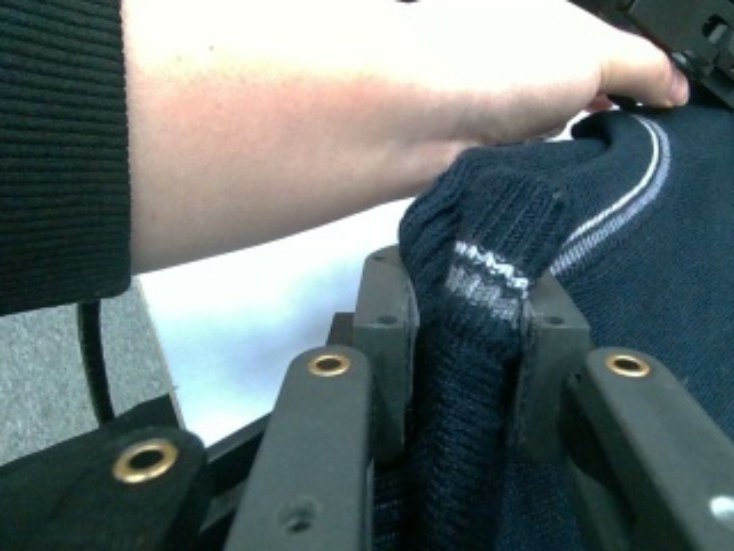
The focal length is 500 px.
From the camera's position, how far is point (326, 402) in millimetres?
69

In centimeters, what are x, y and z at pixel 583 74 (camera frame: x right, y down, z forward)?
(7.4, -6.8, 16.3)

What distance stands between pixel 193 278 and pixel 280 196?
0.110 meters

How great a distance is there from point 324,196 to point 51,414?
0.963m

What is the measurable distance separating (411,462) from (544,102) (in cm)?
12.9

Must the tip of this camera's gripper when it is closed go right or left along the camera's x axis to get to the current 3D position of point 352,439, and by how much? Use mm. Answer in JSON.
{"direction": "left", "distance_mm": 20}

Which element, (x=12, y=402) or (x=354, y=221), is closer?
(x=354, y=221)

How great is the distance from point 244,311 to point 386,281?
5.15 inches

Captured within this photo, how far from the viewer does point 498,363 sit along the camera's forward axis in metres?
0.089

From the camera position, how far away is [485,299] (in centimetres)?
9.0

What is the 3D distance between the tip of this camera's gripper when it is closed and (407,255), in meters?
0.016

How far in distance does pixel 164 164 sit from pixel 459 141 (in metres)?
0.090

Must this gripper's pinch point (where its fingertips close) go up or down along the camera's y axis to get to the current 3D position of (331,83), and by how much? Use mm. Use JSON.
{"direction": "up", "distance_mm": 57}

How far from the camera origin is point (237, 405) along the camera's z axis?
189 millimetres

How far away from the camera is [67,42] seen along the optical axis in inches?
3.85

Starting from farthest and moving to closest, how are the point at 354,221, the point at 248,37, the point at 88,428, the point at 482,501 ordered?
1. the point at 88,428
2. the point at 354,221
3. the point at 248,37
4. the point at 482,501

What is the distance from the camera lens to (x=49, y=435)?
2.882 feet

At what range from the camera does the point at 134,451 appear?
64mm

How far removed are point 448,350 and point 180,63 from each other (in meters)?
0.083

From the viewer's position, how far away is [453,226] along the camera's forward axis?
10.7 cm

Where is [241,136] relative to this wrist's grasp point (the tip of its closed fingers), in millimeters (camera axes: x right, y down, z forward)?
(-48, -41, 9)

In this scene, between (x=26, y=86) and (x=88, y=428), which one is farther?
(x=88, y=428)

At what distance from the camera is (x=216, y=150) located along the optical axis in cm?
11.9

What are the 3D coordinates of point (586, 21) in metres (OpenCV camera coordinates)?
(0.076, -0.088, 0.166)

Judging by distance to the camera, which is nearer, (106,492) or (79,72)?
(106,492)

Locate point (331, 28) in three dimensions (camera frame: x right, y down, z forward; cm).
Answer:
(-0.9, -6.1, 12.5)

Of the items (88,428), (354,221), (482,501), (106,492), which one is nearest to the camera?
(106,492)
